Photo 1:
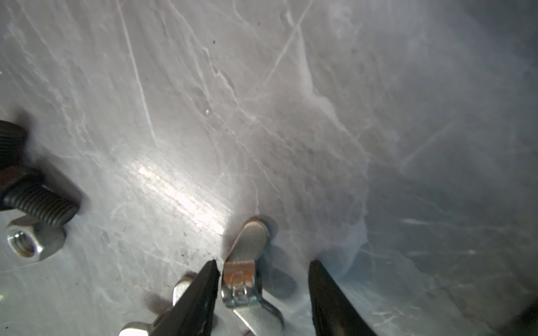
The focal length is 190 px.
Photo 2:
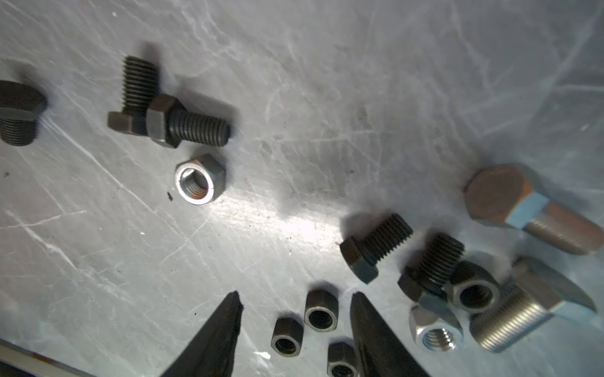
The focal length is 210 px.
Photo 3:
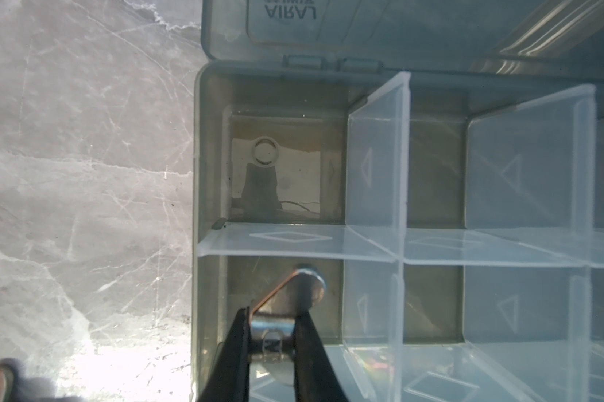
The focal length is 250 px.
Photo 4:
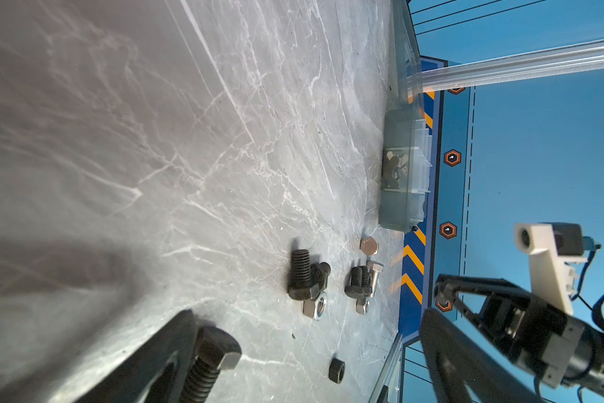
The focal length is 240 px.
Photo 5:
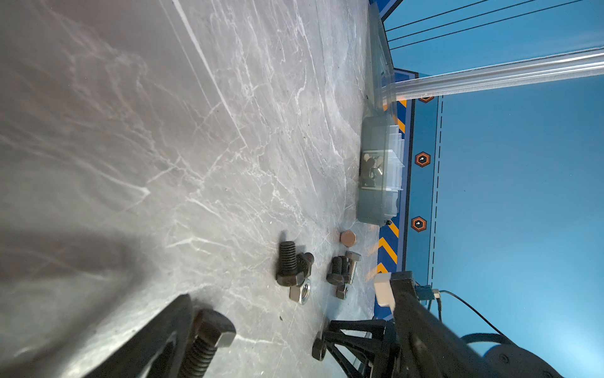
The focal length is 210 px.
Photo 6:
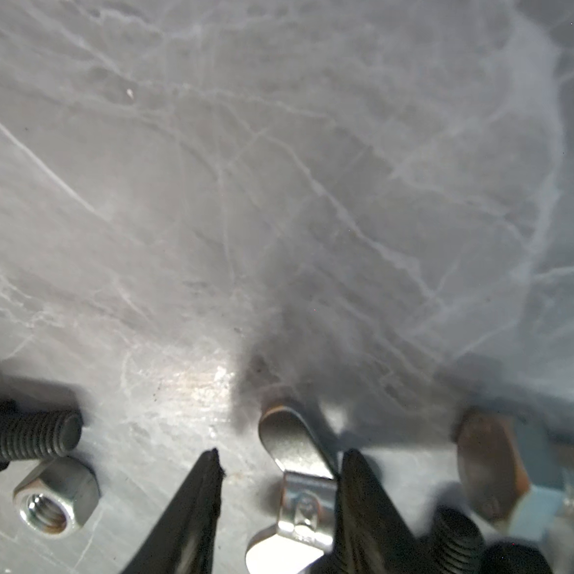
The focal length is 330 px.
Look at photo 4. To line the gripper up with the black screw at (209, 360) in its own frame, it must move 2.9 cm down.
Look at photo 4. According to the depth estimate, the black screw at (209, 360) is 11.0 cm from the camera.
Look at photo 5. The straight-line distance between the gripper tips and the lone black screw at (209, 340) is 5.5 cm.
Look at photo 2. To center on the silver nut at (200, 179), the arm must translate left.
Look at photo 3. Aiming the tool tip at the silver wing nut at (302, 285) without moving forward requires 1.1 cm to the right and 2.0 cm up.
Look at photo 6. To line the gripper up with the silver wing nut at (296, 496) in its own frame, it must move 0.3 cm down.
